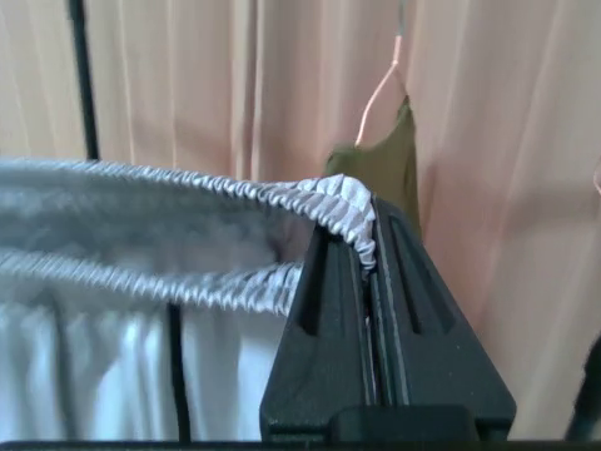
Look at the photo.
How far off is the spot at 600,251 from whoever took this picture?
530 millimetres

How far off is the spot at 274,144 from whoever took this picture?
717 millimetres

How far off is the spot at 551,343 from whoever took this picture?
606 millimetres

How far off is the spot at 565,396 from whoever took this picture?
626 millimetres

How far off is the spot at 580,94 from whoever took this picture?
481 millimetres

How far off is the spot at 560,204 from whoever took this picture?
534 millimetres

